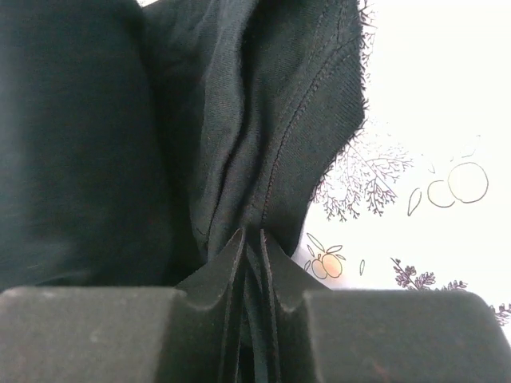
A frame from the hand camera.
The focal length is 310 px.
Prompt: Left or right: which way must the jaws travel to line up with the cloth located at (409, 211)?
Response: Right.

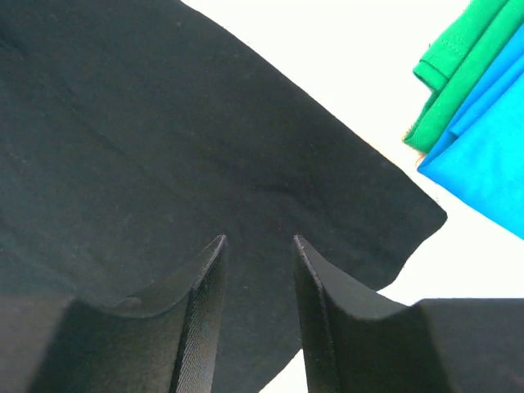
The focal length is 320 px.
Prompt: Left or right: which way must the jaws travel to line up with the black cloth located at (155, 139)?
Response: Left.

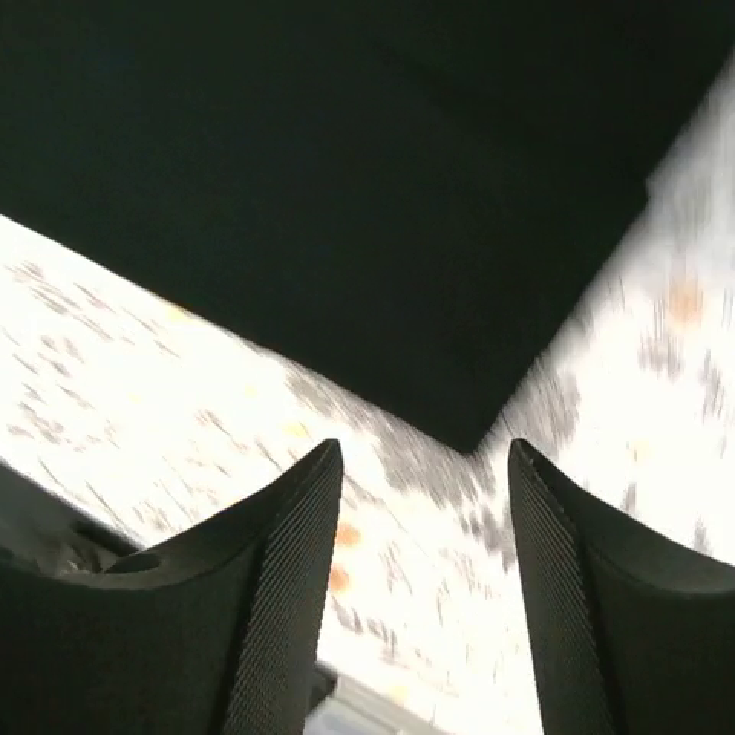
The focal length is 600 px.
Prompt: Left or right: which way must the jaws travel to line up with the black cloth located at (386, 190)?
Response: Left.

